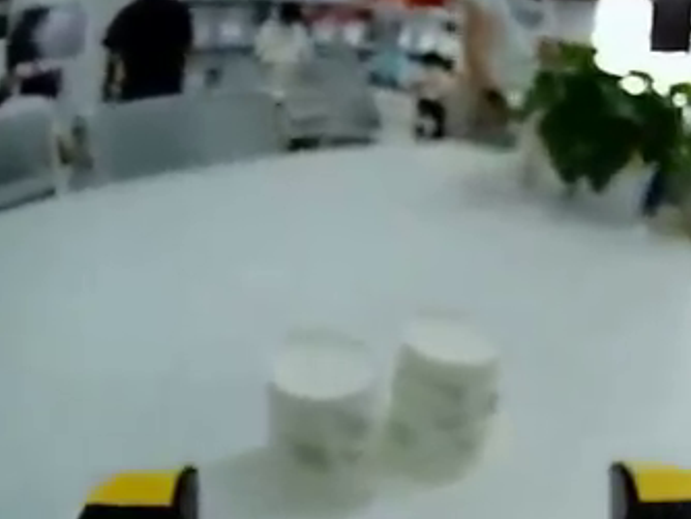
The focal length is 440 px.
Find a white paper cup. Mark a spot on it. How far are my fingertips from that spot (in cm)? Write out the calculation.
Where the fingertips would meet: pixel (384, 453), depth ≈ 12.4 cm
White paper cup: pixel (321, 385), depth ≈ 20.2 cm
Ahead = object depth - fingertip depth = 20.2 - 12.4 = 7.8 cm
Right of the fingertips ≈ -3.1 cm
Down from the fingertips ≈ -0.2 cm
Distance = √(ahead² + right² + down²) = √(7.8² + (-3.1)² + (-0.2)²) = 8.4 cm
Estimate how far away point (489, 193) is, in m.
0.824
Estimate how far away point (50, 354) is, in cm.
31.5
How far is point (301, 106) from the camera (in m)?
2.460
